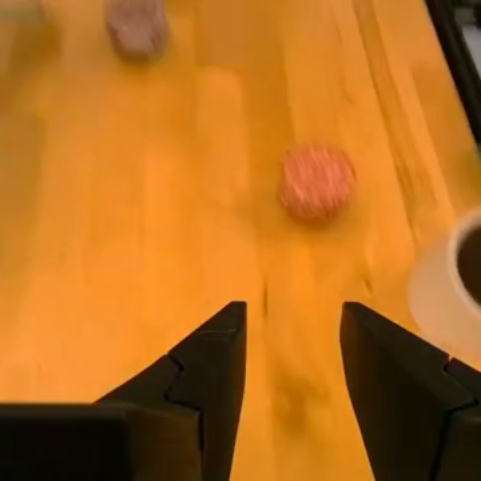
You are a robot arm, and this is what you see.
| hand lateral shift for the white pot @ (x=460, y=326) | Right 5.6 inches |
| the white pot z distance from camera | 12.5 inches |
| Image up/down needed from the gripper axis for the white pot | Down |
